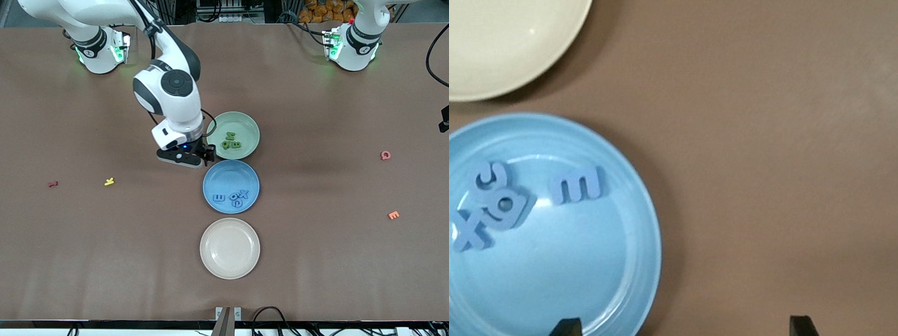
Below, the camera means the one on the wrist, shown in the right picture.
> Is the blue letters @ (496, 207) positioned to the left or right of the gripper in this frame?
The answer is left.
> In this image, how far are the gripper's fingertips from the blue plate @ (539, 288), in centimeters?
Estimated at 19.4 centimeters.
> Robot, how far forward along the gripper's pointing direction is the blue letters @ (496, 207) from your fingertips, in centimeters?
About 14.9 centimeters, forward only.
